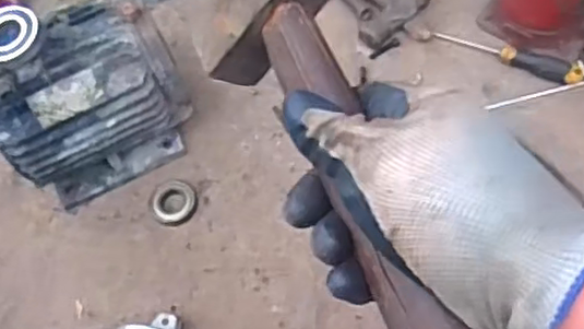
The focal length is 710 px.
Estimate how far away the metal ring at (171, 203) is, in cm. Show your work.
Endpoints: (150, 203), (198, 203)
Actual size ≈ 6.3 cm
Size in the image = 198 - 150 = 48 px
Distance from the camera = focal length × actual size / size in the image = 710 × 6.3 / 48 = 93.2 cm
